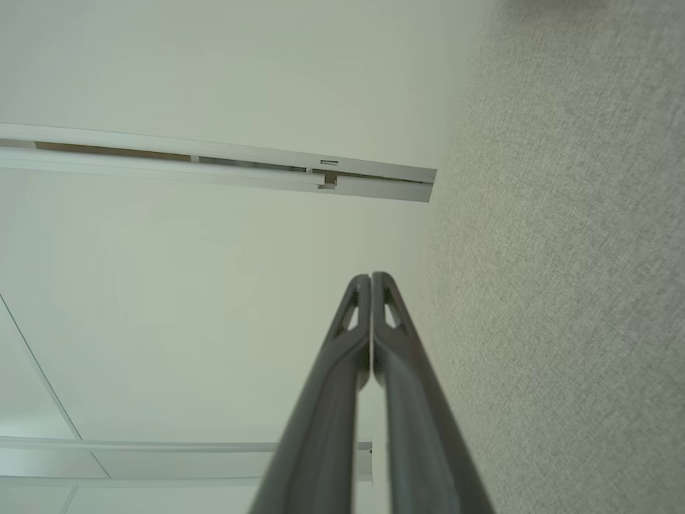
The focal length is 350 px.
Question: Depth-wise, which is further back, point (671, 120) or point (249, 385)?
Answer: Point (249, 385)

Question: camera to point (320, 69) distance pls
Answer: Roughly 24.4 in

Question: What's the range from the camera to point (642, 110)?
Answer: Roughly 5.5 in

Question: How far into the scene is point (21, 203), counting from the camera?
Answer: Roughly 28.1 in

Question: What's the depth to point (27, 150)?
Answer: Roughly 26.3 in

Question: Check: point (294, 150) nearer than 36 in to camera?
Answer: Yes

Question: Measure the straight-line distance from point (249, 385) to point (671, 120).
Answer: Roughly 42.8 in

